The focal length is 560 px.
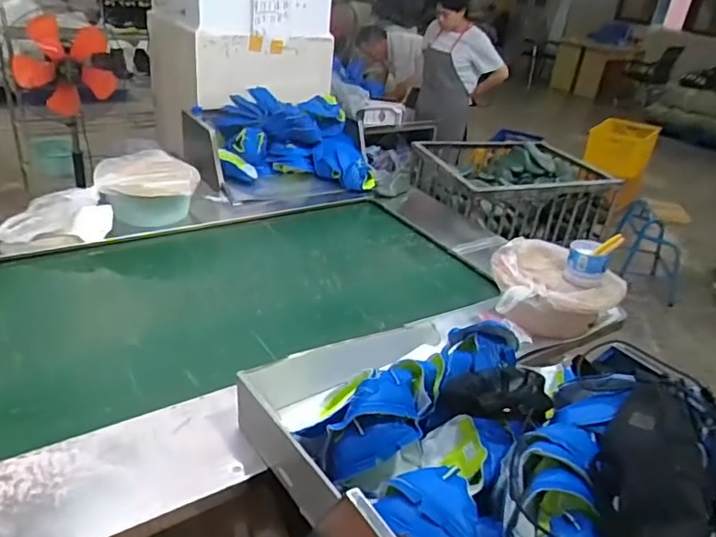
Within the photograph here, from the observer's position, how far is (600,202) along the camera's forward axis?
2.719m

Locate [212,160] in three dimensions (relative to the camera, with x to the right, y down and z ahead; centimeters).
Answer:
(-60.5, -44.9, 231.8)

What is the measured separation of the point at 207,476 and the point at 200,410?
17.2cm

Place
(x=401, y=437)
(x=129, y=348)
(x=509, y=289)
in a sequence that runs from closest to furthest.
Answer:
(x=401, y=437), (x=129, y=348), (x=509, y=289)

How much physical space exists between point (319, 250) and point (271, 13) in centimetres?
116.9

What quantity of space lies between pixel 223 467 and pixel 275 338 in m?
0.435

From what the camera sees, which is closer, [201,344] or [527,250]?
[201,344]

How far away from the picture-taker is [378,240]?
2.059m

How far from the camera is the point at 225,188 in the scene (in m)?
2.201

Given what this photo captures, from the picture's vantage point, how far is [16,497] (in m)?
0.941

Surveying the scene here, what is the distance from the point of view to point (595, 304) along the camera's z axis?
1.576m

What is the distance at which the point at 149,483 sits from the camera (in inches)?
39.03

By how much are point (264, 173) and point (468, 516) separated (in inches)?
72.56

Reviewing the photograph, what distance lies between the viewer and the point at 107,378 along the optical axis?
1.249 metres

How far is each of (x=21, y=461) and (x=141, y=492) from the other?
0.778ft

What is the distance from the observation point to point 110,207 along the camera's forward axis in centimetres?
189.4

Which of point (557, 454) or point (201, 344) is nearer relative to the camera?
point (557, 454)

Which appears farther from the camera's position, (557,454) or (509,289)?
(509,289)

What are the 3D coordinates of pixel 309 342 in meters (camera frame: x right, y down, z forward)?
(-0.130, 0.199, 1.500)

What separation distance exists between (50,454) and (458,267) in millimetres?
1381

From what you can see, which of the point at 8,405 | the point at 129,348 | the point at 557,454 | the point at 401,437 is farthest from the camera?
the point at 129,348

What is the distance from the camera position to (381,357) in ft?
4.313

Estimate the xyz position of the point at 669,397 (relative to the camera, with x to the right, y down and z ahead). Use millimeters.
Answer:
(492, 204, 882)
